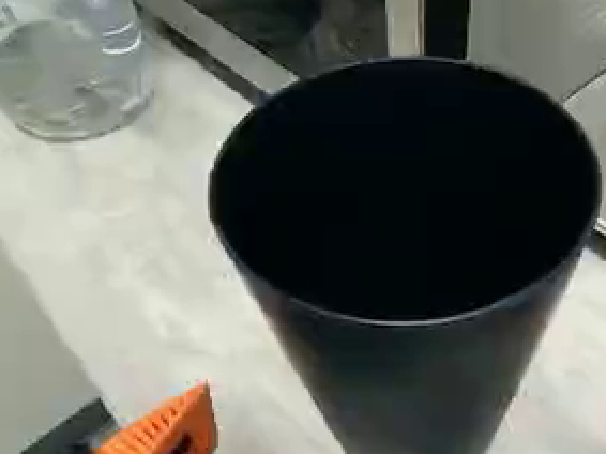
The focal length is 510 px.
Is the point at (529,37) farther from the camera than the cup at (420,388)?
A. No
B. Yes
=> B
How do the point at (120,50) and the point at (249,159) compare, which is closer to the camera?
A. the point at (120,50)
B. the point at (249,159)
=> B
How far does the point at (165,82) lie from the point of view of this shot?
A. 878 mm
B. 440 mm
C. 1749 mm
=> B
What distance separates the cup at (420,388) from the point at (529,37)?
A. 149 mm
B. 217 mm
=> B
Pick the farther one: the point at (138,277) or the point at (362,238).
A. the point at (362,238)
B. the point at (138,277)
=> B
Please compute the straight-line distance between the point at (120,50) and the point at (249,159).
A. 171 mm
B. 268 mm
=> B
